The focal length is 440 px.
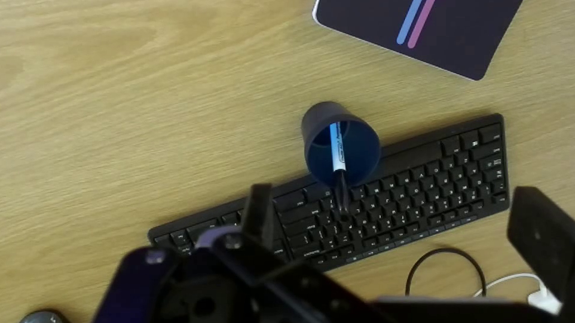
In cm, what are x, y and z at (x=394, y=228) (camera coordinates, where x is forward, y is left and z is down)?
(57.5, -14.1, 8.9)

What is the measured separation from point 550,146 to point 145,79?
0.523 m

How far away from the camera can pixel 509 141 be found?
564mm

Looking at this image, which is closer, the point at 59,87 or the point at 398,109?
the point at 59,87

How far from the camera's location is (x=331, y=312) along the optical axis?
0.276 ft

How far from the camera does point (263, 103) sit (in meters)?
0.493

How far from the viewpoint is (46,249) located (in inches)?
21.28

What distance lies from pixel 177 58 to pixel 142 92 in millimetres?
53

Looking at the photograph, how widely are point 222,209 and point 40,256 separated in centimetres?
22.4

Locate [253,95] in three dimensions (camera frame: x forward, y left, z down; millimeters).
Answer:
(487, 38, -74)

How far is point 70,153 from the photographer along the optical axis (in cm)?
49.0

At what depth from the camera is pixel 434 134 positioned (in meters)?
0.525

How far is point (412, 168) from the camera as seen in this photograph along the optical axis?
536 millimetres

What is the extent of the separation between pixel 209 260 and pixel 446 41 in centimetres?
44.3

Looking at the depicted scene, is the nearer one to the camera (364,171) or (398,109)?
(364,171)

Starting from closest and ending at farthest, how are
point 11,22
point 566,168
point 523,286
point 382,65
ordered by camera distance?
point 11,22 < point 382,65 < point 566,168 < point 523,286

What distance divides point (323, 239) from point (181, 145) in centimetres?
21.3

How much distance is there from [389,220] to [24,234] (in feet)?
1.435

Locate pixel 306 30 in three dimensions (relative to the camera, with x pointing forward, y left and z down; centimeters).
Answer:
(46.3, -2.1, -14.0)

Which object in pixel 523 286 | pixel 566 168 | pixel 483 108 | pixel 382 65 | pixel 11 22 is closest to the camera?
pixel 11 22

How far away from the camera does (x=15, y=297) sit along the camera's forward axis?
566mm

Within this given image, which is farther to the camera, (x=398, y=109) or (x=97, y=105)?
(x=398, y=109)

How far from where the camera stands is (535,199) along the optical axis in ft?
0.462
